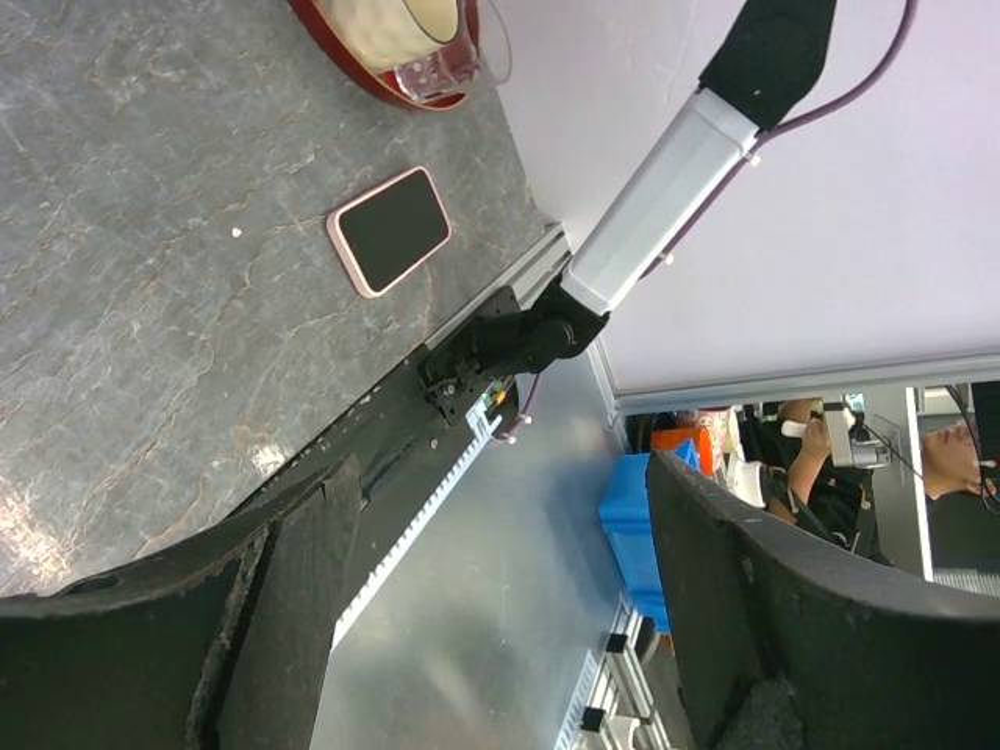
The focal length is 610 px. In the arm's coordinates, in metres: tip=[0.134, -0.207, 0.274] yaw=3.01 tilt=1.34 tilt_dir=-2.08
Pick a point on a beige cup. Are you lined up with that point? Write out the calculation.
Beige cup: pixel (386, 32)
Spot straight below the gripper: (31, 493)
Error right in the image ≈ 0.154 m
Error up in the image ≈ 0.361 m
Image right, in the arm's axes = (cos(yaw), sin(yaw)) = (cos(3.01), sin(3.01)) = (-0.991, 0.131)
Image up, in the arm's axes = (-sin(yaw), cos(yaw)) = (-0.131, -0.991)
Move = error right * image right + error up * image up = 0.154 * (-0.991, 0.131) + 0.361 * (-0.131, -0.991) = (-0.200, -0.338) m
Goal = tip + move = (0.134, -0.207) + (-0.200, -0.338) = (-0.066, -0.545) m
Distance to move = sqrt((-0.200)^2 + (-0.338)^2) = 0.393 m
Lined up (within 0.02 m)? 0.393 >= 0.02, so no
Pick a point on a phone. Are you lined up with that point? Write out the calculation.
Phone: pixel (397, 225)
Spot straight below the gripper: (31, 493)
Error right in the image ≈ 0.234 m
Error up in the image ≈ 0.245 m
Image right, in the arm's axes = (cos(yaw), sin(yaw)) = (cos(3.01), sin(3.01)) = (-0.991, 0.131)
Image up, in the arm's axes = (-sin(yaw), cos(yaw)) = (-0.131, -0.991)
Move = error right * image right + error up * image up = 0.234 * (-0.991, 0.131) + 0.245 * (-0.131, -0.991) = (-0.264, -0.212) m
Goal = tip + move = (0.134, -0.207) + (-0.264, -0.212) = (-0.130, -0.419) m
Distance to move = sqrt((-0.264)^2 + (-0.212)^2) = 0.339 m
Lined up (within 0.02 m)? 0.339 >= 0.02, so no
